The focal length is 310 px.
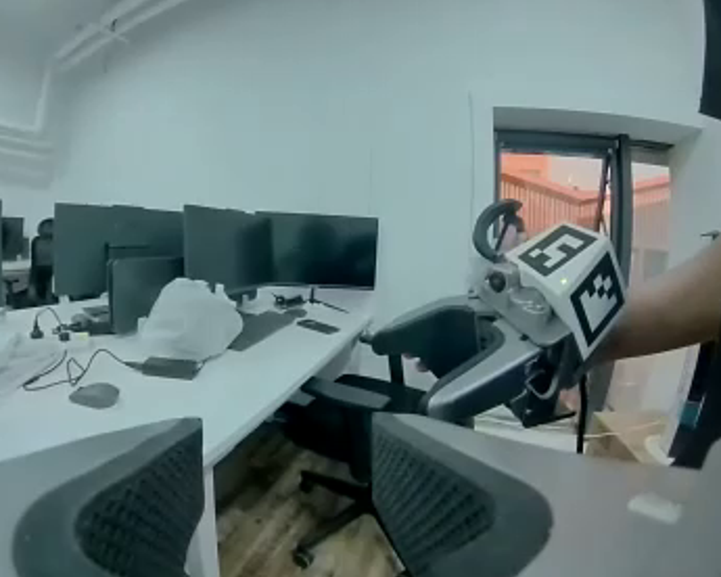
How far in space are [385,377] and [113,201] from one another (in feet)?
8.51

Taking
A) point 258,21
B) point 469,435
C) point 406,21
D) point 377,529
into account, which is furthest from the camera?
point 258,21

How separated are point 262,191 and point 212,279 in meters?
0.93

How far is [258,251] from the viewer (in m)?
1.30

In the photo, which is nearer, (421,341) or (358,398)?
(421,341)

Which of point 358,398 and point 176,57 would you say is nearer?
point 358,398

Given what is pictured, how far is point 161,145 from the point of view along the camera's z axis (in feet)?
6.33

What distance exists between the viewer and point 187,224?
883 millimetres

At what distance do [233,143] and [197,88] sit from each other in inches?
24.07

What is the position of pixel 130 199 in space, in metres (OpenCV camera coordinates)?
(-1.853, -0.722, 2.062)

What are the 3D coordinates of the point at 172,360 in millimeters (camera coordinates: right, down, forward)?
(-455, 187, 678)

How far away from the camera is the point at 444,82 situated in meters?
1.44

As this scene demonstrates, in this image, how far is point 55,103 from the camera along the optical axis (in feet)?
6.61

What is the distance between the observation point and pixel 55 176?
2.40 m

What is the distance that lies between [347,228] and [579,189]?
1.27 m

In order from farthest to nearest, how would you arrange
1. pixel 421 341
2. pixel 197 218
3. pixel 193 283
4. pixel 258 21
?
1. pixel 258 21
2. pixel 197 218
3. pixel 193 283
4. pixel 421 341

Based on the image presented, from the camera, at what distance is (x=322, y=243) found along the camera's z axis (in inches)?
59.23

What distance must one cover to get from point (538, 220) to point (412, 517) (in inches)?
72.57

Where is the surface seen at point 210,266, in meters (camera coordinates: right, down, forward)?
(-0.517, -0.073, 1.000)

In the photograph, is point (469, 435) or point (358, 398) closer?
point (469, 435)

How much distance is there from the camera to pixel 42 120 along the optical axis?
5.942 feet

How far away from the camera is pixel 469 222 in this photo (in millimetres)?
1501

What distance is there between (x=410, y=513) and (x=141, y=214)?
1273 mm
